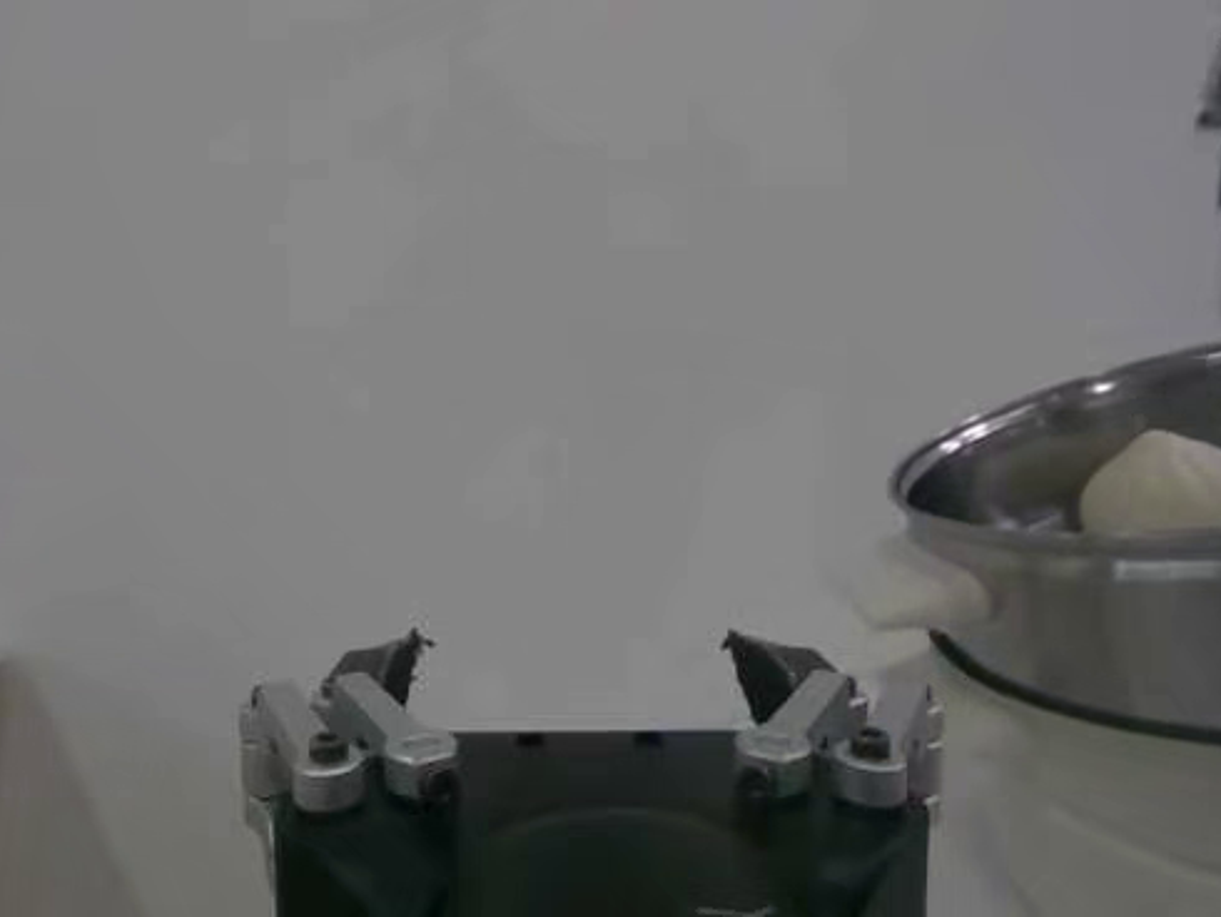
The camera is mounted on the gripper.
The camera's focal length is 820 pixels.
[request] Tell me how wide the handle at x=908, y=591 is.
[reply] 46 millimeters
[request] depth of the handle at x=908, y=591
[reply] 332 millimeters
